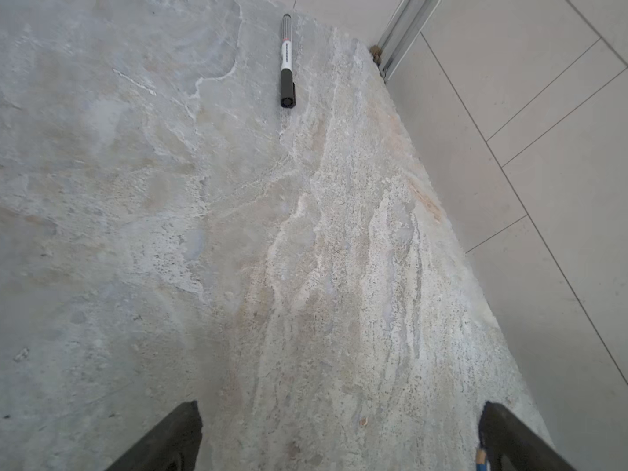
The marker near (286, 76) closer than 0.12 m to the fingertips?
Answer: no
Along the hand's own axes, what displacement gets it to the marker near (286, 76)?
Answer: 0.058 m to the left, then 0.092 m up, then 0.259 m forward
